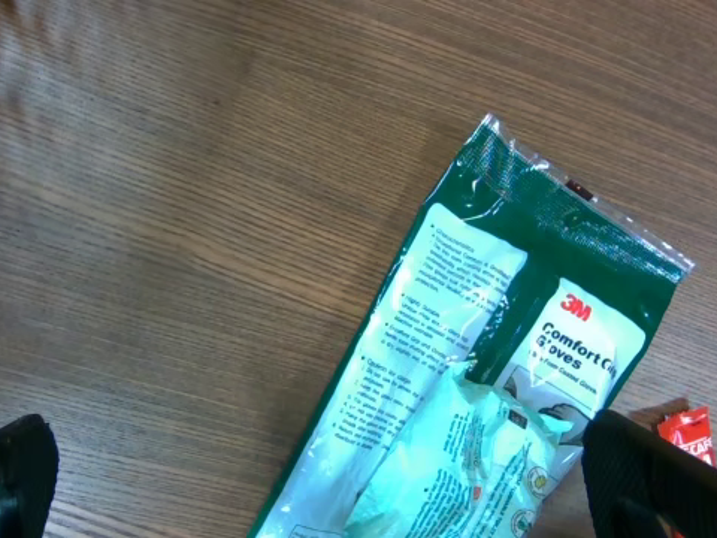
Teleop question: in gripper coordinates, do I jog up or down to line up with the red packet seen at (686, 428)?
Down

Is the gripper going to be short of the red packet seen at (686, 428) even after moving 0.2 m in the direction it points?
No

